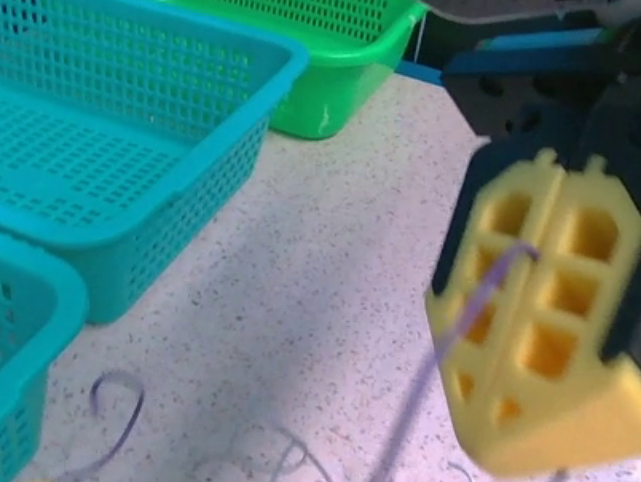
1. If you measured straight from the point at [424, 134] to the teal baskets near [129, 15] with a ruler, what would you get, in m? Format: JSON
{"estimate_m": 0.275}
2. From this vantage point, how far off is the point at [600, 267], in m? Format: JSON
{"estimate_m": 0.113}
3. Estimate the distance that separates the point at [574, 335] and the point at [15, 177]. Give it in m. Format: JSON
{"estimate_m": 0.467}
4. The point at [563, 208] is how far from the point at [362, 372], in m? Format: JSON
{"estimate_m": 0.265}
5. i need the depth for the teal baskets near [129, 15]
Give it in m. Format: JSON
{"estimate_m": 0.500}
